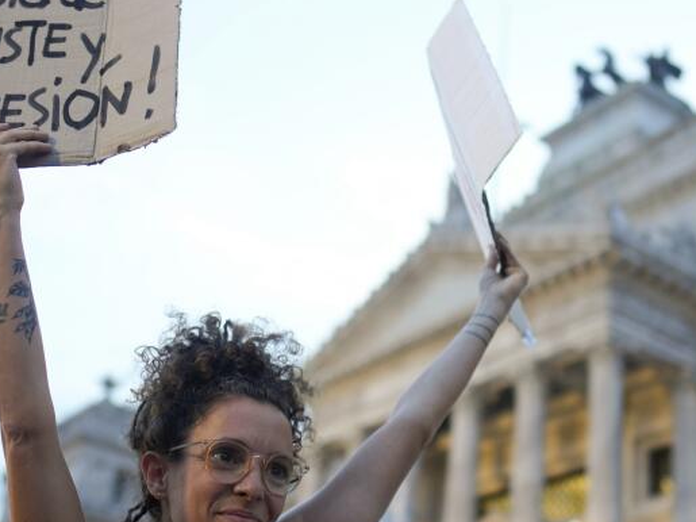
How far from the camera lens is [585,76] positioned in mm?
44270

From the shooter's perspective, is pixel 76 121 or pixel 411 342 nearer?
pixel 76 121

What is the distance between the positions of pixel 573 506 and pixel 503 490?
119 inches

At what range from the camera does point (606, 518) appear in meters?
24.5

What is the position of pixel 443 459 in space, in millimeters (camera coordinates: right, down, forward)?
(3138, 6472, 36165)

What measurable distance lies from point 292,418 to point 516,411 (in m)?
26.7

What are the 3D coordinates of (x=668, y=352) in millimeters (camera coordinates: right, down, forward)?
(7995, 2274, 27478)

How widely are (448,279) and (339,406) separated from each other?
19.1ft

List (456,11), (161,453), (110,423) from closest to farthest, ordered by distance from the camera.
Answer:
(161,453) → (456,11) → (110,423)

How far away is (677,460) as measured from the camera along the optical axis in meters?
27.3

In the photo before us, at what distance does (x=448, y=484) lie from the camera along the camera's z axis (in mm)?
31554

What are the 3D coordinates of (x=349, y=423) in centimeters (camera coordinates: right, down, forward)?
(4, 503, 3415)

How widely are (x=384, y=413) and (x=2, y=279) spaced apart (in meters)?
30.3

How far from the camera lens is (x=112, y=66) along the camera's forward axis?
2.52m

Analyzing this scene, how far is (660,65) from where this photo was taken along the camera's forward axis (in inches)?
1607

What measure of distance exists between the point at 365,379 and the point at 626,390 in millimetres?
7993

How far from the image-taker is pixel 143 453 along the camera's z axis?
2.14m

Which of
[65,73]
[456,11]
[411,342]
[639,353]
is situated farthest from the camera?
[411,342]

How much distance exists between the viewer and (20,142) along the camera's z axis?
2.24 meters

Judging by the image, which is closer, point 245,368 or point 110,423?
point 245,368

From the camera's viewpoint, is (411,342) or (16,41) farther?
(411,342)

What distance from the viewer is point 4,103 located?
2.52 metres

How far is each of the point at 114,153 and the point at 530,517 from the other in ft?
82.6
